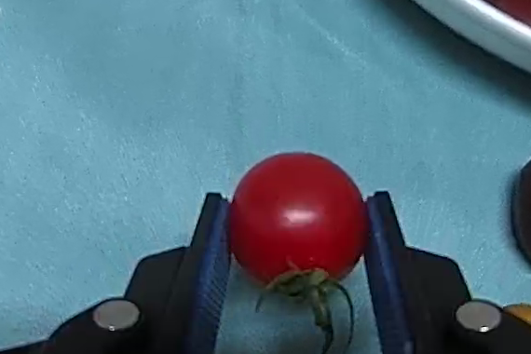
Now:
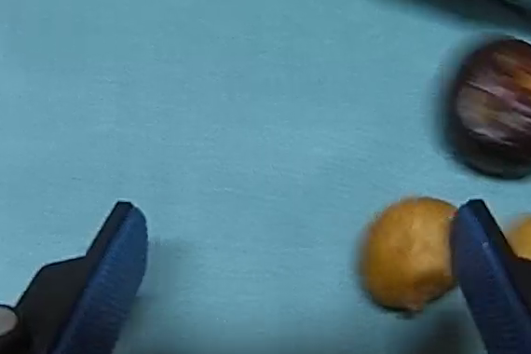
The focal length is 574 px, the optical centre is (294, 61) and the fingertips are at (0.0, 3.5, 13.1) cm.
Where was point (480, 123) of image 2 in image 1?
out of view
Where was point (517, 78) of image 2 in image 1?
out of view
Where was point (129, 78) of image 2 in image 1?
[199, 139]
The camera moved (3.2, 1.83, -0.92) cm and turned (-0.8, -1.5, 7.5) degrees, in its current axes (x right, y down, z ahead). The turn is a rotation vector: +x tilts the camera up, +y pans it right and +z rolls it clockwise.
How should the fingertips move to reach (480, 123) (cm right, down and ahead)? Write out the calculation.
Match in image 1: out of view, so can't triangulate
Depth ≈ 14.9 cm
Right of the camera ≈ 5.0 cm
Down from the camera ≈ 1.7 cm
Offset = (right, down, depth) - fingertips = (5.0, 1.7, 14.9) - (0.0, 3.5, 13.1) = (5.0, -1.8, 1.8) cm
Between the fingers? no
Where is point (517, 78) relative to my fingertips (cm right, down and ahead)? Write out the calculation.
Match in image 1: out of view, so can't triangulate
Depth ≈ 15.4 cm
Right of the camera ≈ 6.3 cm
Down from the camera ≈ 0.5 cm
Offset = (right, down, depth) - fingertips = (6.3, 0.5, 15.4) - (0.0, 3.5, 13.1) = (6.3, -3.0, 2.3) cm
Between the fingers? no
